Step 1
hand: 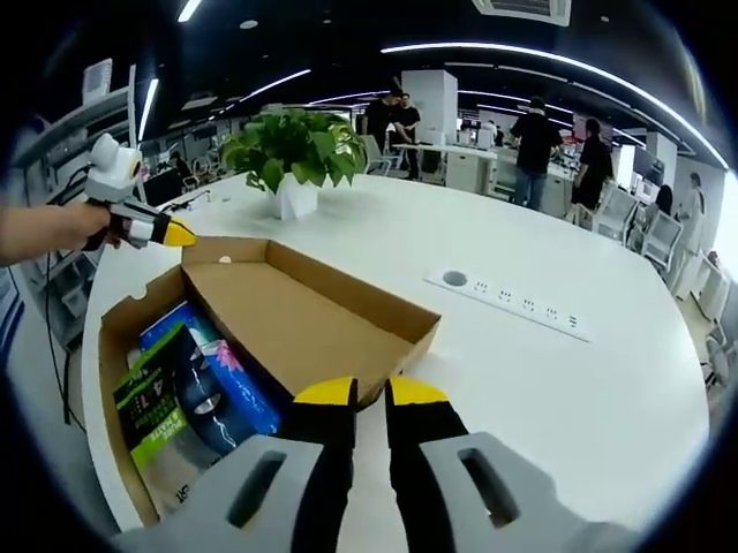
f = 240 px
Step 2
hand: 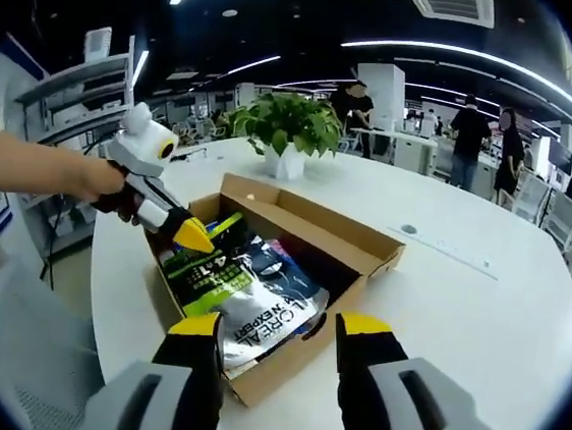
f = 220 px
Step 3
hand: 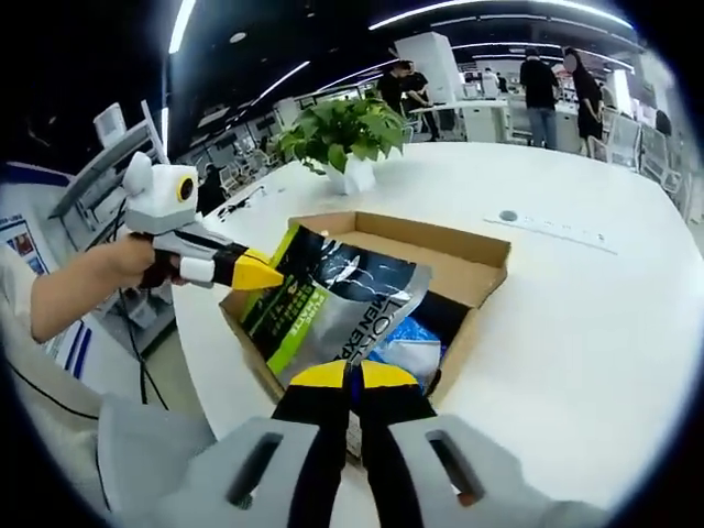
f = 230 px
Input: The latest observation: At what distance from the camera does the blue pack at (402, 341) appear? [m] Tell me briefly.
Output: I'd estimate 0.19m.
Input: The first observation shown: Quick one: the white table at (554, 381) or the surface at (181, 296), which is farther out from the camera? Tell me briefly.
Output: I'd go with the surface at (181, 296).
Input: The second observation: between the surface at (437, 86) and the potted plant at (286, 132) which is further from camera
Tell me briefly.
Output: The surface at (437, 86) is farther.
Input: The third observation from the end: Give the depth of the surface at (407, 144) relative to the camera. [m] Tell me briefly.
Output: I'd say 3.18m.
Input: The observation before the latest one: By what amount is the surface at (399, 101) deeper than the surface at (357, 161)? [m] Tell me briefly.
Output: Around 3.44m deeper.
